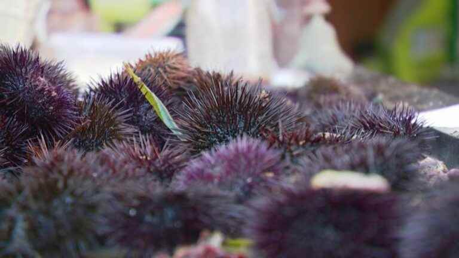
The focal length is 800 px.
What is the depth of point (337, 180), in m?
0.458
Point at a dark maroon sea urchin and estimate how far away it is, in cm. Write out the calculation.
Location: (169, 219)
Edge pixels: (106, 231), (241, 207)
Size in the image = √((241 - 106)² + (231 - 207)²) = 137 px
Real size ≈ 8.0 cm
Depth = focal length × real size / size in the image = 800 × 8.0 / 137 = 46.7 cm
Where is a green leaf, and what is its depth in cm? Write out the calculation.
Location: (154, 102)
Edge pixels: (125, 63), (180, 137)
Size in the image = √((180 - 125)² + (137 - 63)²) = 92 px
Real size ≈ 6.7 cm
Depth = focal length × real size / size in the image = 800 × 6.7 / 92 = 58.3 cm
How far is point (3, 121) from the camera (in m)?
0.562
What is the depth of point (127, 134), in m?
0.578
